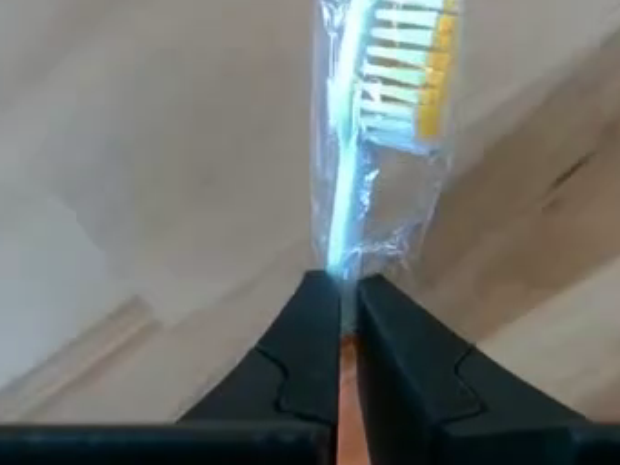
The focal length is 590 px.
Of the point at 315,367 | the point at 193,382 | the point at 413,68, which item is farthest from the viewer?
the point at 193,382

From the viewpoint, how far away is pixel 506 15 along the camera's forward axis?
0.117m

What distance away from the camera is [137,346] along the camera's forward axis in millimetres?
136

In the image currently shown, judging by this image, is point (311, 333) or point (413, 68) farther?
point (413, 68)

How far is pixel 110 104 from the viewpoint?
0.123 meters

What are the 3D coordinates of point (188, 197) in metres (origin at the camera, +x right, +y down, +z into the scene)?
(-0.027, -0.008, 0.127)

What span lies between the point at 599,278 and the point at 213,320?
85 mm

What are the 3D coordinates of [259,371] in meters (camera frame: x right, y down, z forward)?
(-0.006, 0.016, 0.069)

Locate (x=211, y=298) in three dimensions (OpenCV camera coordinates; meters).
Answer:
(-0.022, 0.015, 0.133)

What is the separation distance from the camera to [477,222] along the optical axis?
0.419 feet

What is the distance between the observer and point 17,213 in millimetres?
129

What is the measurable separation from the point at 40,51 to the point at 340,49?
63 millimetres

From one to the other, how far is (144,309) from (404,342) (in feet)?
0.248

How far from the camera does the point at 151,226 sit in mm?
129

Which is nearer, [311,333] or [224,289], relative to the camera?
[311,333]

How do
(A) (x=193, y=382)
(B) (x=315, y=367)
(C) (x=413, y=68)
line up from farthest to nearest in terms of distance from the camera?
1. (A) (x=193, y=382)
2. (C) (x=413, y=68)
3. (B) (x=315, y=367)

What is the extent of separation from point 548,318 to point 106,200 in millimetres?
101

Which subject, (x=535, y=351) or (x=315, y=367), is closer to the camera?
(x=315, y=367)

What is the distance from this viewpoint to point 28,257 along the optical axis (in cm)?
13.1

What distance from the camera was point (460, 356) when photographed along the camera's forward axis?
0.074 m

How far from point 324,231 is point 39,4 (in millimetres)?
77

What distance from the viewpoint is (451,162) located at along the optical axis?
12.5 cm

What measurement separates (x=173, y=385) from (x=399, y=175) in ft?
0.232
